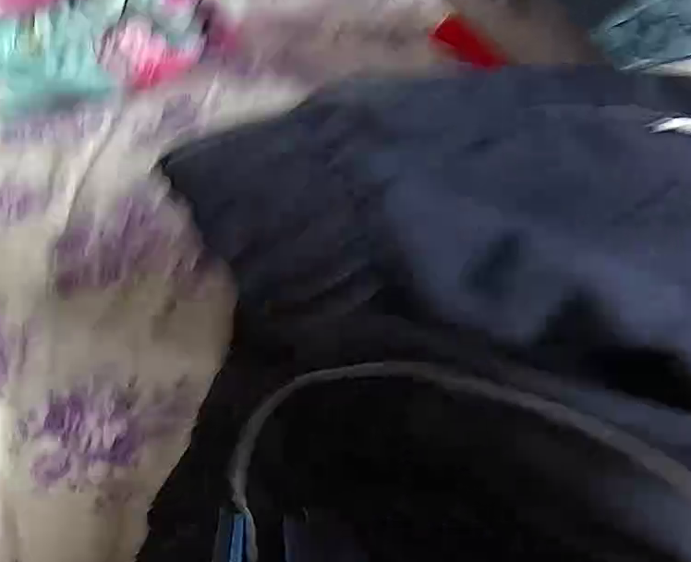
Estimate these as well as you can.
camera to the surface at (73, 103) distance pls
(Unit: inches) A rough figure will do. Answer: 14 inches
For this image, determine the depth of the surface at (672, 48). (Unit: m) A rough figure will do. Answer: 0.23 metres
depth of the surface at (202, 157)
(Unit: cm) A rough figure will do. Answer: 17 centimetres
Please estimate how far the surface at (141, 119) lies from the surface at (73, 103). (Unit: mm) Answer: 73 millimetres
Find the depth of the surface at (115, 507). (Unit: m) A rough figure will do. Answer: 0.16 metres
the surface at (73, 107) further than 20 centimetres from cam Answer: yes
